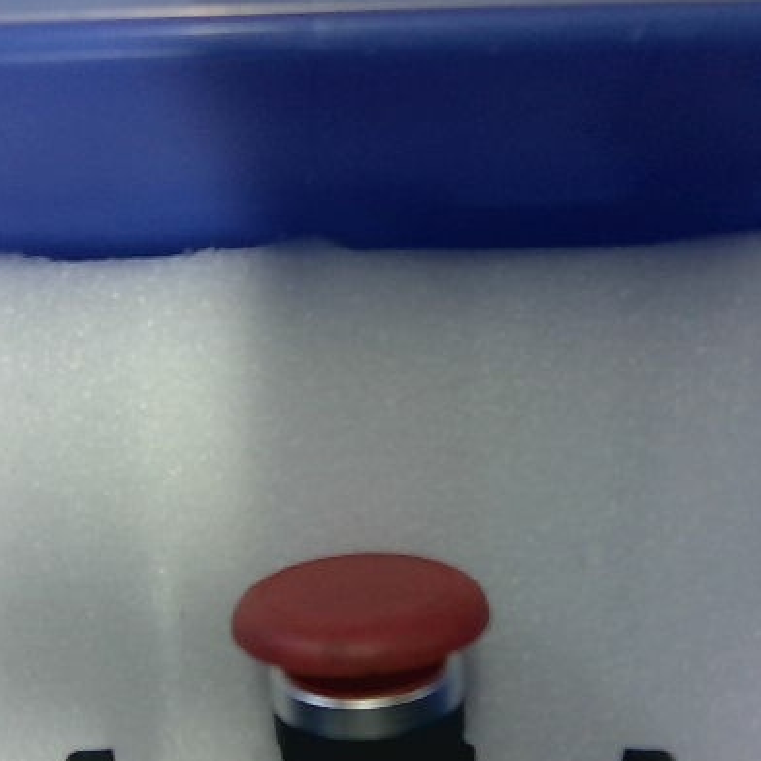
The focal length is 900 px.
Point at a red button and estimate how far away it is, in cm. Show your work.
Pixel: (352, 624)
Edge pixels: (233, 631), (487, 616)
Span in the image = sqrt((487 - 233)^2 + (631 - 616)^2) = 254 px
Actual span: about 3.7 cm
Depth = focal length * actual span / span in the image = 900 * 3.7 / 254 = 13.1 cm
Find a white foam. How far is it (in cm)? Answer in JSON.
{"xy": [72, 453], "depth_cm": 15.3}
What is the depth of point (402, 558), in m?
0.148
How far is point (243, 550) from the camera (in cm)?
15.6
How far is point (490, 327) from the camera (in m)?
0.151
